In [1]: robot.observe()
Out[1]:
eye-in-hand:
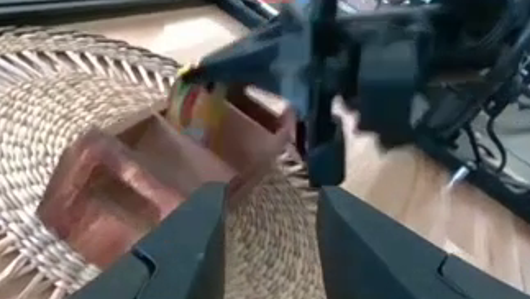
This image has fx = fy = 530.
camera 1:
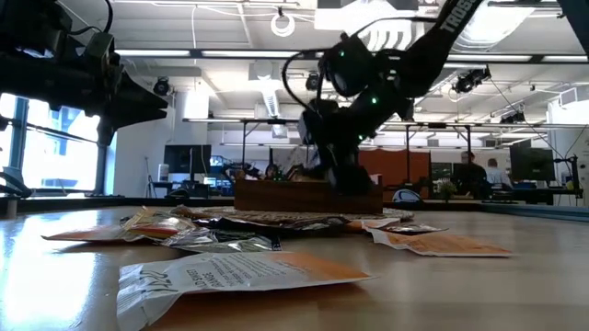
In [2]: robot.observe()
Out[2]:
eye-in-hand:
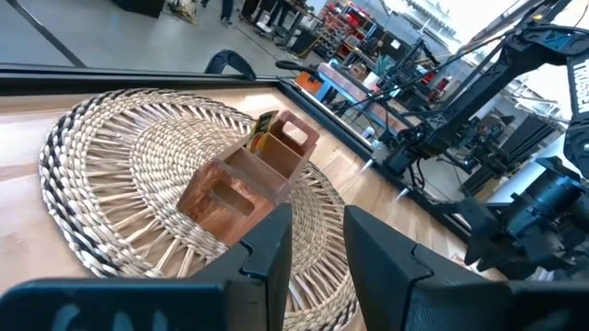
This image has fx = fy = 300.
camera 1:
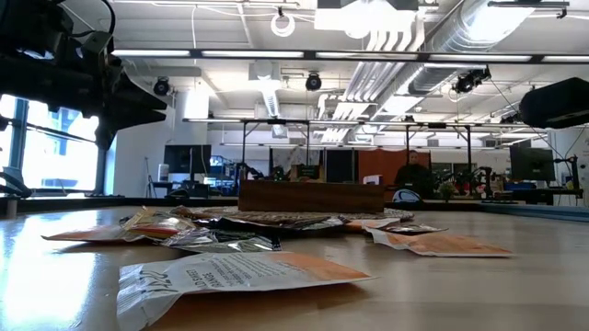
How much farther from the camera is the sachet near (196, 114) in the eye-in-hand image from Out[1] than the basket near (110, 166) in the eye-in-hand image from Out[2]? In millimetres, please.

92

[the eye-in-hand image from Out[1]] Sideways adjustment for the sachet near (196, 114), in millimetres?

left: 37

